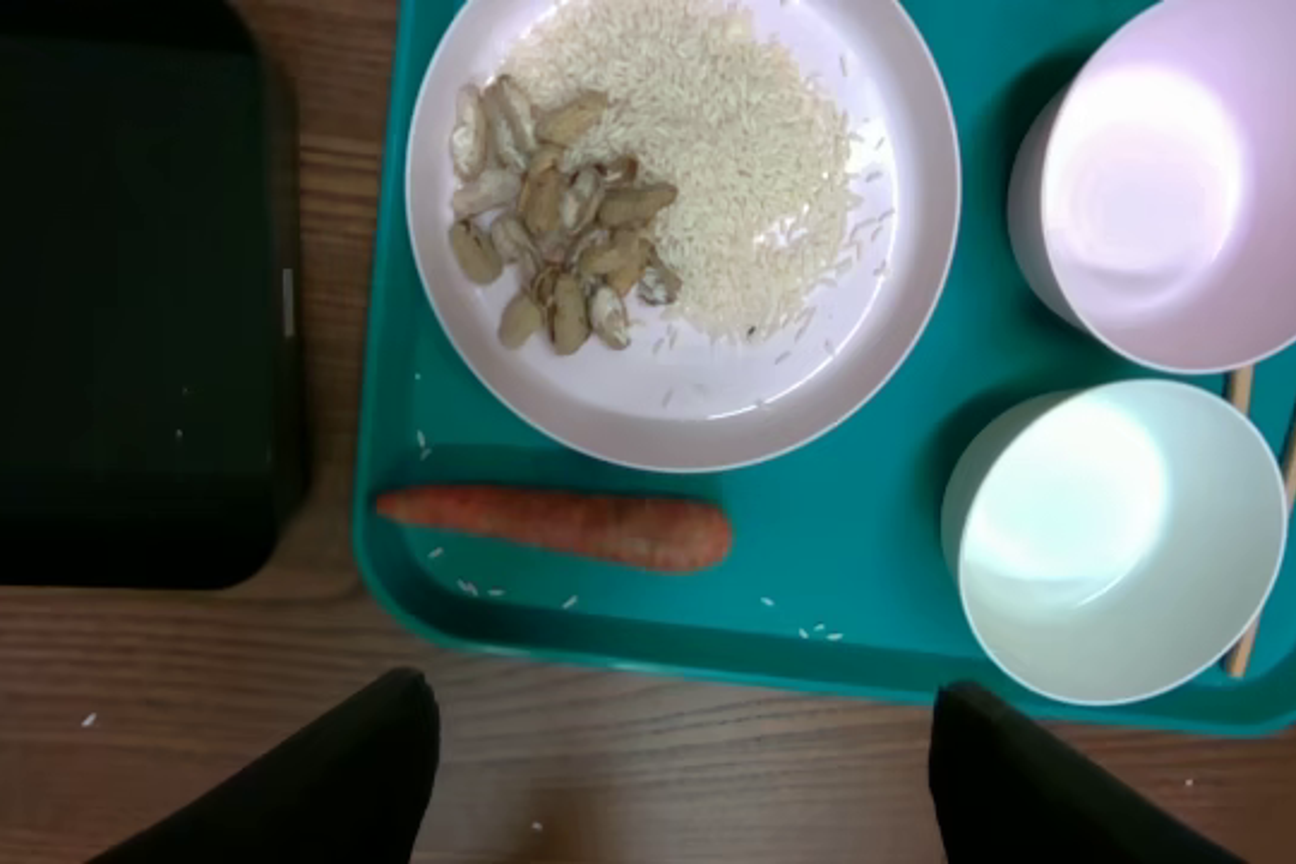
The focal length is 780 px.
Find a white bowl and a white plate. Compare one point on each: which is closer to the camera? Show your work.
White bowl: at (1114, 541), depth: about 31.8 cm
White plate: at (901, 289), depth: about 28.1 cm
Compare the depths: 28.1 < 31.8
Closer to the camera: white plate
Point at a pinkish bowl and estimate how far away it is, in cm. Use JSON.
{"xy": [1201, 178], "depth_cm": 28.7}
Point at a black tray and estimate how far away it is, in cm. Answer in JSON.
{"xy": [85, 289], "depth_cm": 26.8}
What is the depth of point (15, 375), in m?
0.272
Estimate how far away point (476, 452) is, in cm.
29.0
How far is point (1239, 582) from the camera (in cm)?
28.1
